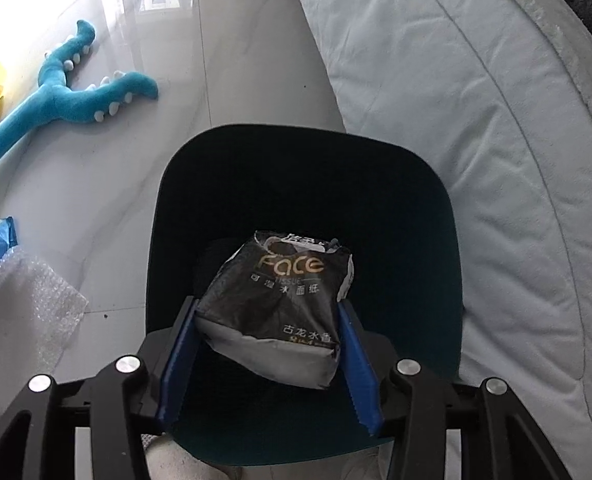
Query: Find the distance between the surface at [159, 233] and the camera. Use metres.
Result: 0.169 m
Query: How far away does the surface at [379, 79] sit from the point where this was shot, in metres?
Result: 0.266 m
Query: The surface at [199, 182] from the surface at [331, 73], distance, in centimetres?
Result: 24.8 cm
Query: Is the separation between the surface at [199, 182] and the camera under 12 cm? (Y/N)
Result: N
